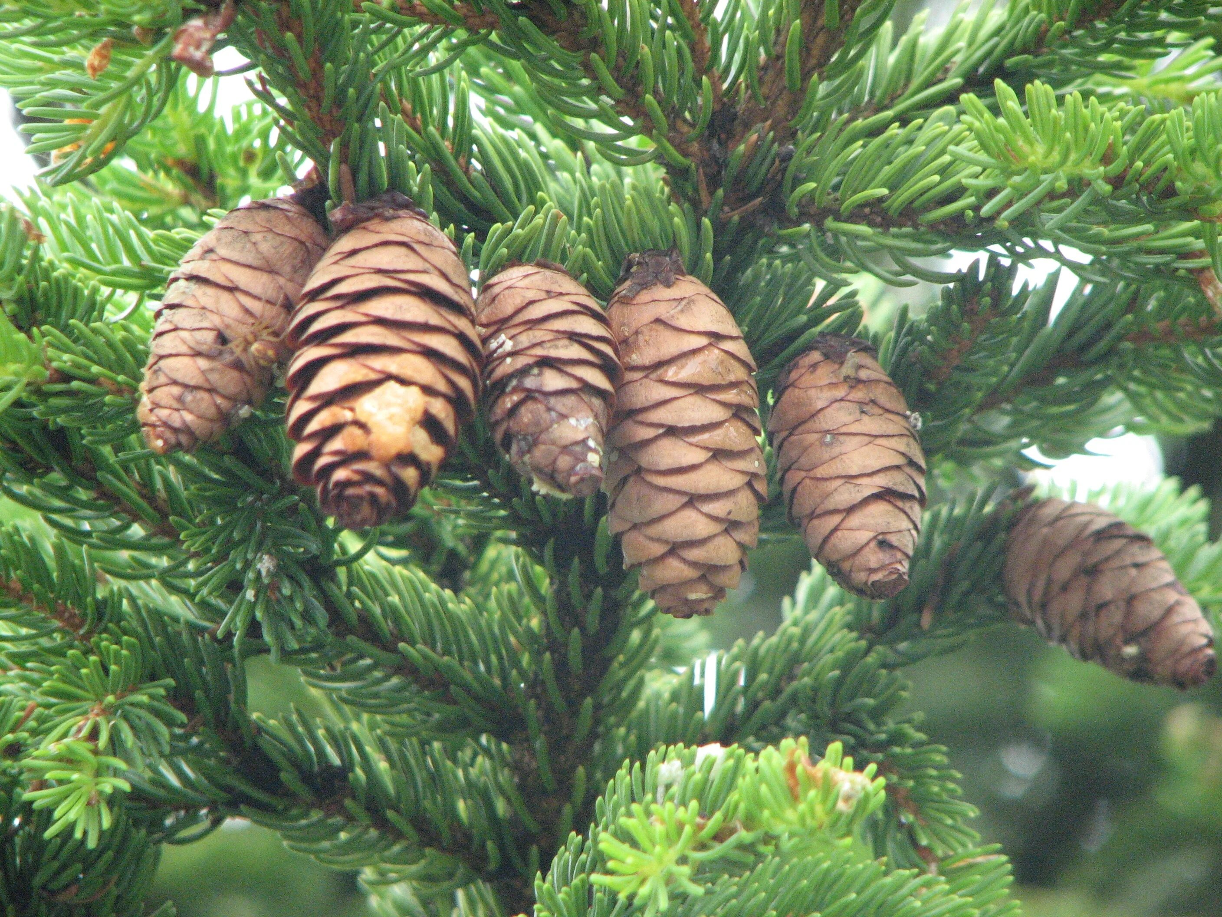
- Measure longest side of the pine cone @ 682,438. No need to be exact. Reply in plain English.
- My estimate is 50 mm.
- Would a 9.6 mm slot accommodate the pine cone @ 682,438 widthwise?
- No
